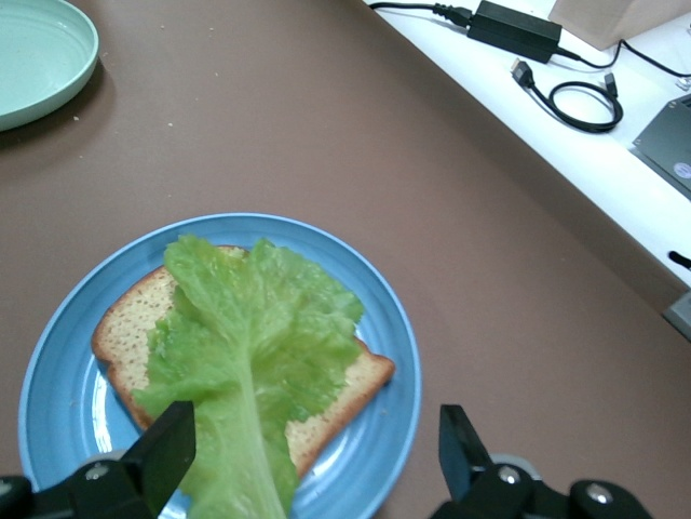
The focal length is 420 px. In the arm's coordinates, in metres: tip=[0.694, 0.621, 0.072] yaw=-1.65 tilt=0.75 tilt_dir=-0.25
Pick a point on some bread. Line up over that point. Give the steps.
Bread: pixel (124, 325)
Spot straight below the gripper: (310, 442)
Error right in the picture ≈ -0.102 m
Error up in the picture ≈ 0.057 m
Picture right, in the arm's axes = (cos(yaw), sin(yaw)) = (cos(-1.65), sin(-1.65)) = (-0.079, -0.997)
Picture up, in the arm's axes = (-sin(yaw), cos(yaw)) = (0.997, -0.079)
Move = error right × picture right + error up × picture up = -0.102 × (-0.079, -0.997) + 0.057 × (0.997, -0.079) = (0.065, 0.097) m
Target = tip + move = (0.694, 0.621) + (0.065, 0.097) = (0.759, 0.718) m
Length of the move = √(0.065² + 0.097²) = 0.117 m
Lined up already (within 0.02 m)? 0.117 ≥ 0.02, so no
